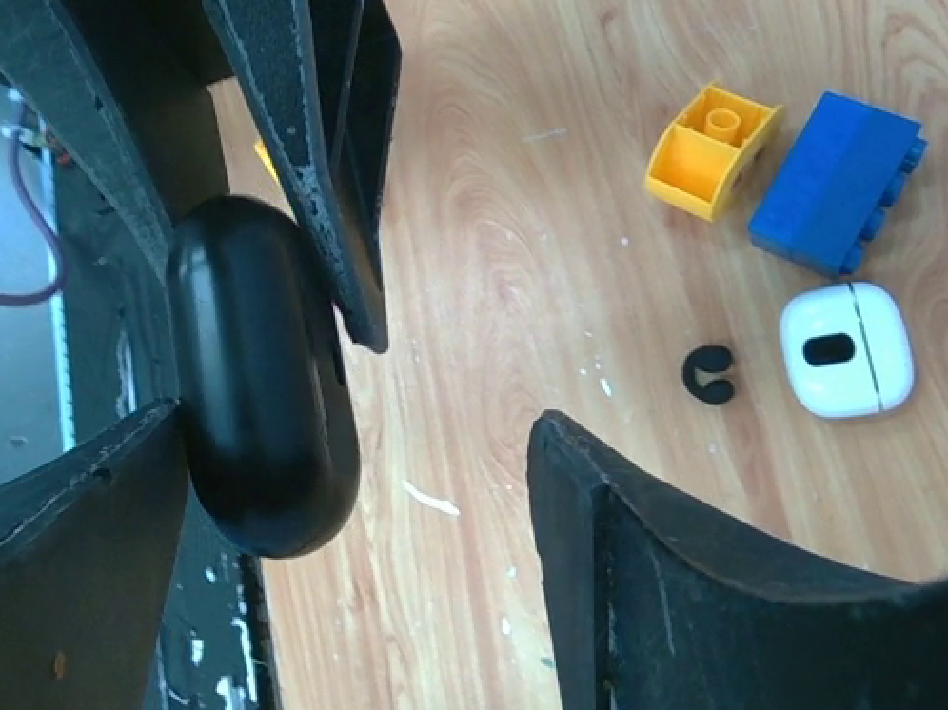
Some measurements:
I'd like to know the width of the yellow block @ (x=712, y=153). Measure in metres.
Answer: 0.036 metres
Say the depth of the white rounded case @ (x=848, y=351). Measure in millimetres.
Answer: 323 millimetres
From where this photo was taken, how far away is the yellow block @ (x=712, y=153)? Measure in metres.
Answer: 0.333 metres
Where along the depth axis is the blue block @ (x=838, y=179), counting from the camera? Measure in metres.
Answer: 0.326 metres
